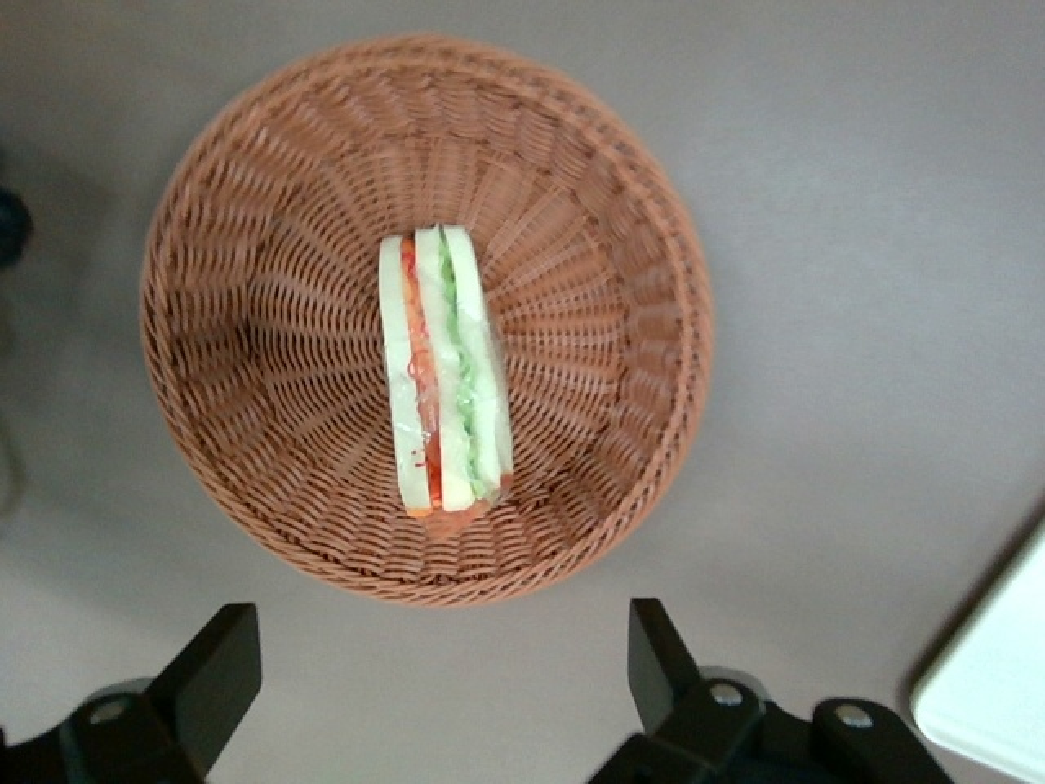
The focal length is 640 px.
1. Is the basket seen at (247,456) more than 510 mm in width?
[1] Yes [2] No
2
